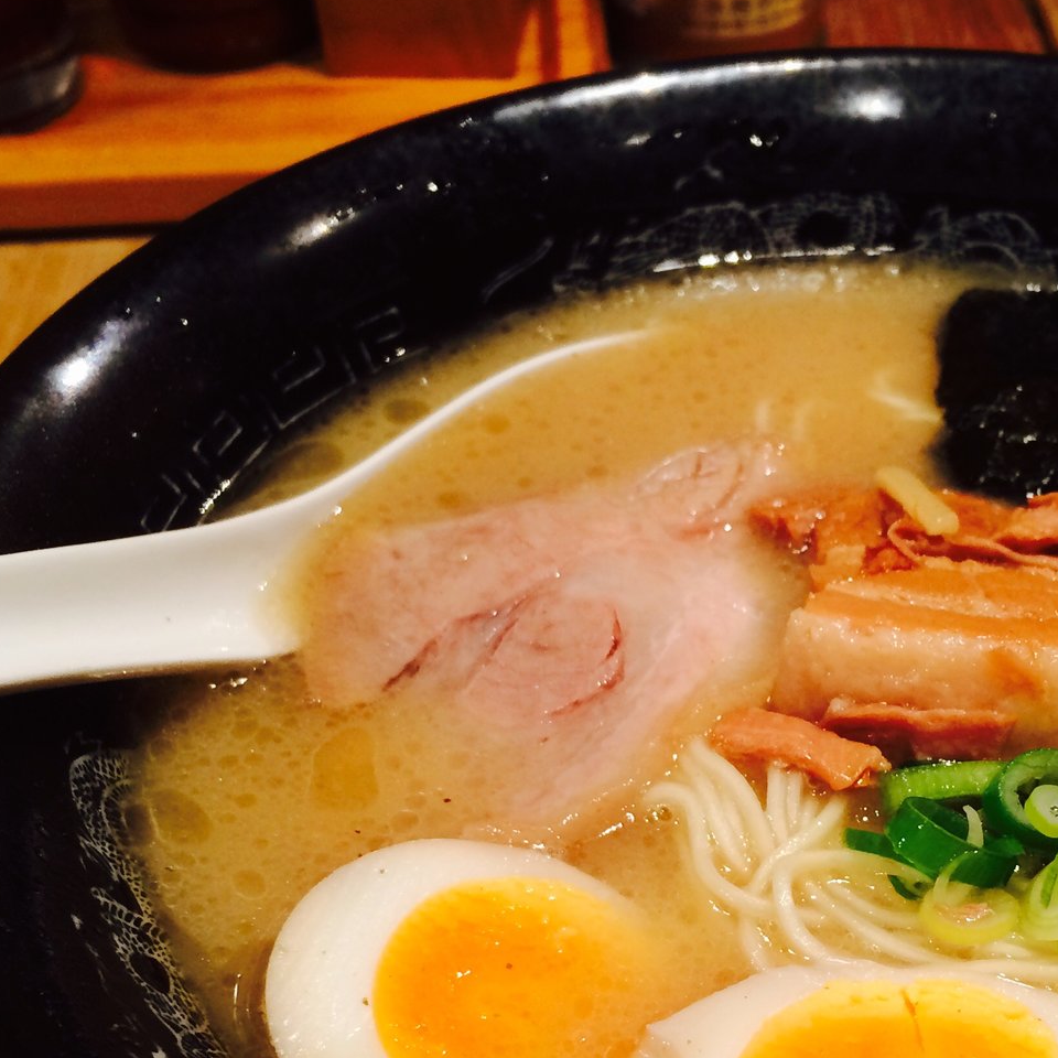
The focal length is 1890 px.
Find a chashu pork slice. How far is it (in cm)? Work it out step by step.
Position in the image: (561, 627)
Endpoints: (302, 656), (789, 597)
Size in the image = √((789 − 302)² + (656 − 597)²) = 491 px
True size ≈ 5.6 cm
Depth = focal length × true size ÷ size in the image = 1890 × 5.6 ÷ 491 = 21.6 cm
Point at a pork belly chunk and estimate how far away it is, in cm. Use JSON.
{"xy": [950, 658], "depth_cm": 20.0}
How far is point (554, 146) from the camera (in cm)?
23.9
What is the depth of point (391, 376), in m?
0.244
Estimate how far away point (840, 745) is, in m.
0.203
